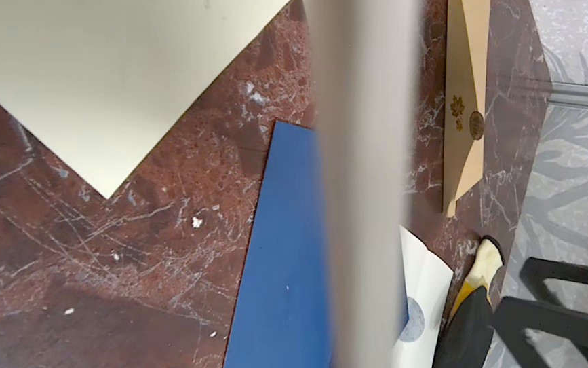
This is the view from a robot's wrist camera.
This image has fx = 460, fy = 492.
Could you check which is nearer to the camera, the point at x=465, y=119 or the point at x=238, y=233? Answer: The point at x=238, y=233
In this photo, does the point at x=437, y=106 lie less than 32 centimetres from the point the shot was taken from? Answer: No
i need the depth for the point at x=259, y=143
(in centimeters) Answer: Around 27.2 centimetres
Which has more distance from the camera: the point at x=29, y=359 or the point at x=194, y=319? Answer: The point at x=194, y=319
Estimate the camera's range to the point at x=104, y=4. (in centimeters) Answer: Around 19.2 centimetres
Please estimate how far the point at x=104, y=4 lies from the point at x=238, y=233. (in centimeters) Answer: Around 13.4 centimetres
